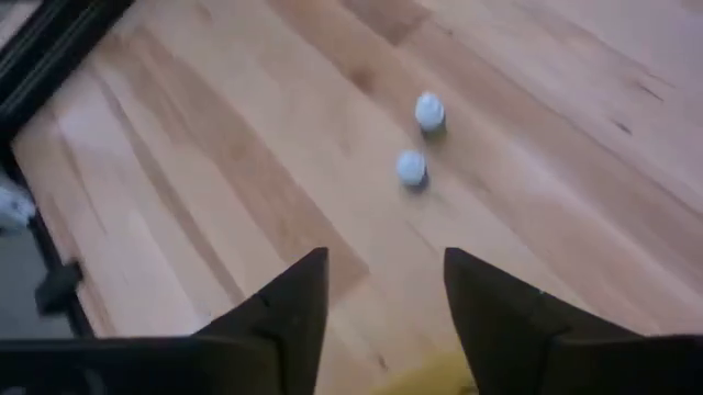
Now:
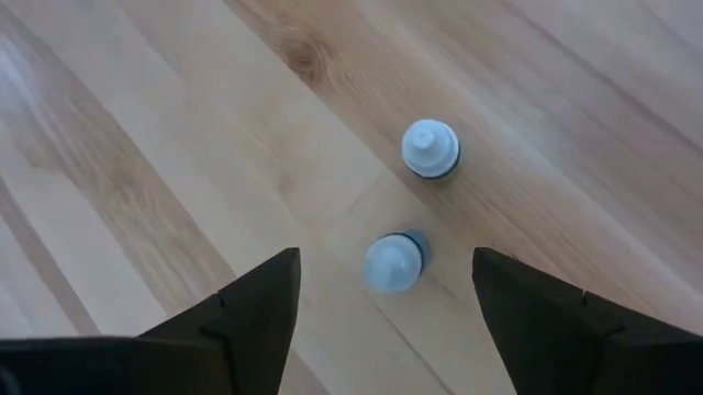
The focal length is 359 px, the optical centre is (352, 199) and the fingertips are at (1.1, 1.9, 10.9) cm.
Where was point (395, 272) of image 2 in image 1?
[411, 164]
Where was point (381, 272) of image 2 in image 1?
[403, 164]
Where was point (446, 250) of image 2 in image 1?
[439, 176]
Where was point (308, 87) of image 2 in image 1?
[363, 94]
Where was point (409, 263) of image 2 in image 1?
[418, 161]
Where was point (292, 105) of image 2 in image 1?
[353, 104]
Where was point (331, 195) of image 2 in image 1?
[372, 150]
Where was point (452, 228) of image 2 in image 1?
[441, 163]
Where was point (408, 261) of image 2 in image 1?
[417, 160]
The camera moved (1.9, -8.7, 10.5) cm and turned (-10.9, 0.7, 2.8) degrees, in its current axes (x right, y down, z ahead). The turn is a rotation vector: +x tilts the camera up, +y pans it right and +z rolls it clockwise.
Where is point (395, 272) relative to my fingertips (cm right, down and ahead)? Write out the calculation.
In image 1: (411, 164)
Lens distortion: small
Without the rotation = (411, 164) rotated by (10.9, -0.7, -2.8) degrees = (405, 90)
Disparity in y = 90 − 272 = -182 px
Pixels from centre = 90 − 199 = -109 px
Depth = (focal length × move down − pixels from centre × move ahead) / disparity = (359 × (-8.7) − (-109) × 10.5) / (-182) = (-3123.3 − (-1144.5)) / (-182) = -1978.8 / (-182) = 10.9 cm
Right of the camera = (x − centre x) × depth / focal length = (395 − 352) × 10.9 / 359 = 1.3 cm
Down from the camera = (y − centre y) × depth / focal length = (272 − 199) × 10.9 / 359 = 2.2 cm
From the fingertips = (right, down, depth) − fingertips = (1.3, 2.2, 10.9) − (1.1, 1.9, 10.9) = (0.2, 0.3, 0.0) cm
Would the fingertips close on that exact spot? yes
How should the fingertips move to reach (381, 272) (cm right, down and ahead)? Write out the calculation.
In image 1: (403, 164)
Lens distortion: small
Without the rotation = (403, 164) rotated by (10.9, -0.7, -2.8) degrees = (397, 91)
Disparity in y = 91 − 272 = -181 px
Pixels from centre = 91 − 199 = -108 px
Depth = (focal length × move down − pixels from centre × move ahead) / disparity = (359 × (-8.7) − (-108) × 10.5) / (-181) = (-3123.3 − (-1134)) / (-181) = -1989.3 / (-181) = 11.0 cm
Right of the camera = (x − centre x) × depth / focal length = (381 − 352) × 11.0 / 359 = 0.9 cm
Down from the camera = (y − centre y) × depth / focal length = (272 − 199) × 11.0 / 359 = 2.2 cm
From the fingertips = (right, down, depth) − fingertips = (0.9, 2.2, 11.0) − (1.1, 1.9, 10.9) = (-0.2, 0.3, 0.1) cm
Would the fingertips close on that exact spot? yes
